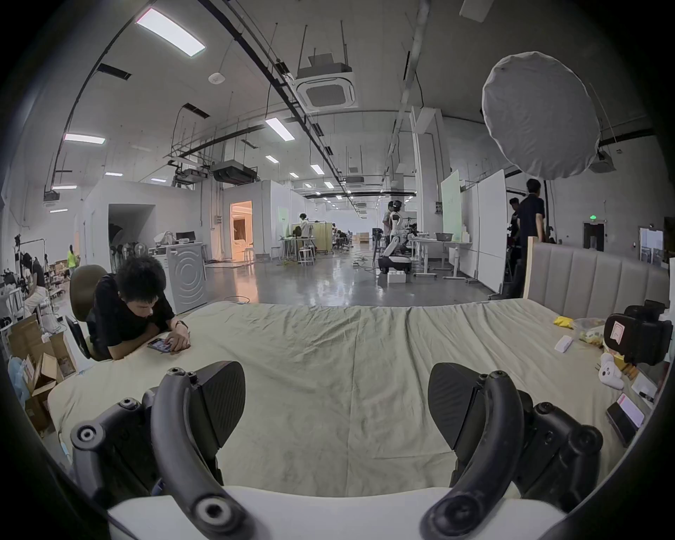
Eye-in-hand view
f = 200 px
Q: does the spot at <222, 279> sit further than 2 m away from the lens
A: yes
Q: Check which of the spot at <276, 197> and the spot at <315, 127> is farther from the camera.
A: the spot at <276, 197>
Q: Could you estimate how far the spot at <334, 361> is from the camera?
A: 0.56 m
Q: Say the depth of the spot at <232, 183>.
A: 6.38 m
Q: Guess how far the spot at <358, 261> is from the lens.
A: 5.56 m
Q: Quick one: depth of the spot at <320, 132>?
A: 6.07 m
